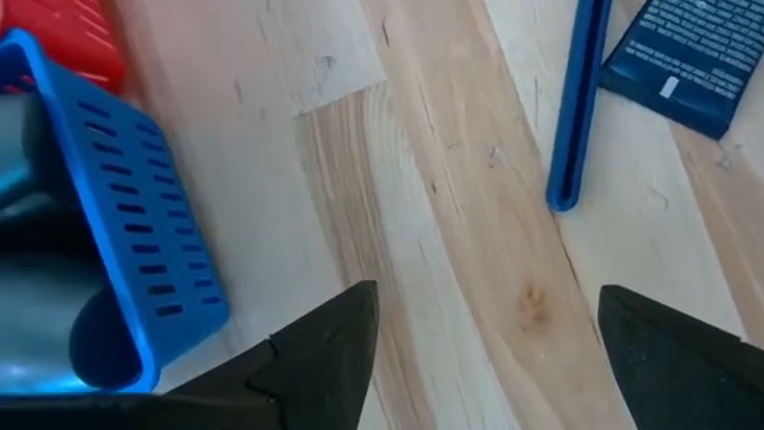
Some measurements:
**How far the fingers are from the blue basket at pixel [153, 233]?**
4.7 inches

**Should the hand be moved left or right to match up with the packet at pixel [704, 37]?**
Right

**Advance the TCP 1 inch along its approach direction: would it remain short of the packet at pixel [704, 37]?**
Yes

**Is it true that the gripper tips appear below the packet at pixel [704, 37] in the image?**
Yes

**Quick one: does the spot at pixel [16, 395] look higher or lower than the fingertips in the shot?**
Lower

